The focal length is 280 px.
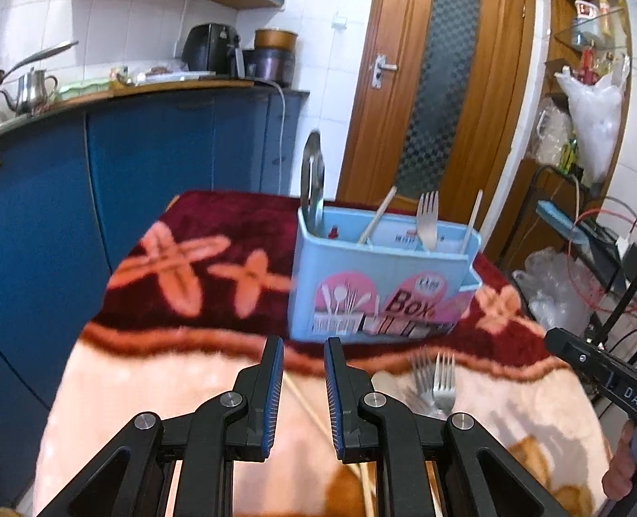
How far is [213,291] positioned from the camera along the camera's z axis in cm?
28.4

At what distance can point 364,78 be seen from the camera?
3.996ft

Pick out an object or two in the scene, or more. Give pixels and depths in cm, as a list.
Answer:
- metal knife [311,181]: 23.3 cm
- chopstick [308,410]: 19.2 cm
- fork [427,218]: 26.8 cm
- light blue utensil box [382,283]: 22.5 cm
- wooden door [433,89]: 115.5 cm

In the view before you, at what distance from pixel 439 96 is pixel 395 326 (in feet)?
4.491

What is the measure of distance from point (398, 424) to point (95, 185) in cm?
69.5

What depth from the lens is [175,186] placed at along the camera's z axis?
2.486ft

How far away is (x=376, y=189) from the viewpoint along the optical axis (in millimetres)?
1496

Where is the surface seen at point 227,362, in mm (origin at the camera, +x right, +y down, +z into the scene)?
(-75, 85, 216)

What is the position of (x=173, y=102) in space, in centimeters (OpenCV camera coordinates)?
(-38.1, -42.5, 60.8)

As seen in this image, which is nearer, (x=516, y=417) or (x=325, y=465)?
(x=325, y=465)

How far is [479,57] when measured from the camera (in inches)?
38.99

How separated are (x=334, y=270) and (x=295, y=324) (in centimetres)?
7.2

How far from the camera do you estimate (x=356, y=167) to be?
1453 mm

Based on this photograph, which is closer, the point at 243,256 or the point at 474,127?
the point at 243,256

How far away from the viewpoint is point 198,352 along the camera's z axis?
218 millimetres

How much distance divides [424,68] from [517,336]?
1.338 metres

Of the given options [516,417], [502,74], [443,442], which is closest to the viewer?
[443,442]

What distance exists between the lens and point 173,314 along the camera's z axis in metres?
0.248
